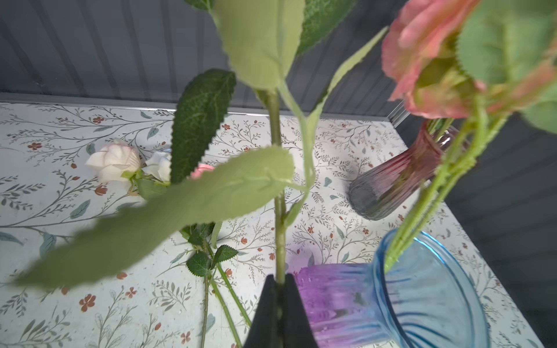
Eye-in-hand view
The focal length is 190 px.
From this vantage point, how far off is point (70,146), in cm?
33.5 centimeters or so.

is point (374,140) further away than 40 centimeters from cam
Yes.

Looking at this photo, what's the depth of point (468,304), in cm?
Its depth is about 16.4 centimeters.

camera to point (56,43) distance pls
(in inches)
Estimated at 13.0 inches.

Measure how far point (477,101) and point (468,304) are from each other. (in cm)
Close to 16.5 centimeters.

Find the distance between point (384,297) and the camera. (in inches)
About 5.5 inches.

